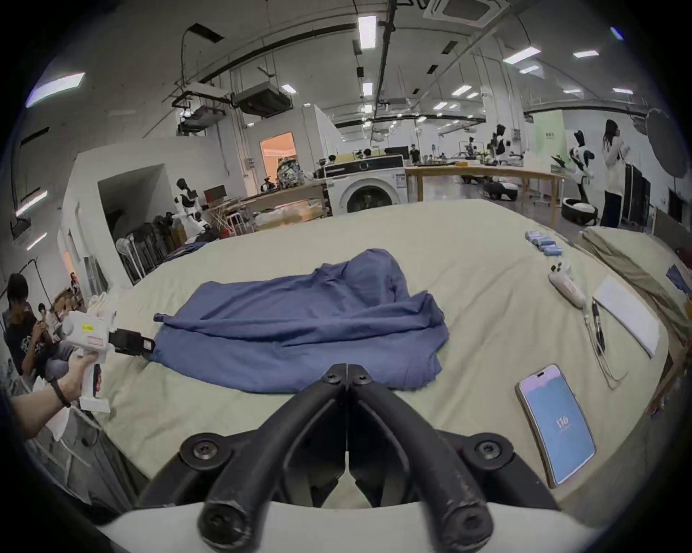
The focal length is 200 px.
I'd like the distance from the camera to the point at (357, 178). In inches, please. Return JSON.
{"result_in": 54.6}

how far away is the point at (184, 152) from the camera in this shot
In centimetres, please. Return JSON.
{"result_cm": 365.4}

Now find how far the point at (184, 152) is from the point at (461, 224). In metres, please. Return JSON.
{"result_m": 6.417}

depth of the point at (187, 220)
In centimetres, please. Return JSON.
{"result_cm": 314.4}

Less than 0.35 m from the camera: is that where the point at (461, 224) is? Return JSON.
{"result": false}

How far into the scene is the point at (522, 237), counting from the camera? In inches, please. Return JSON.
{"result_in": 19.0}

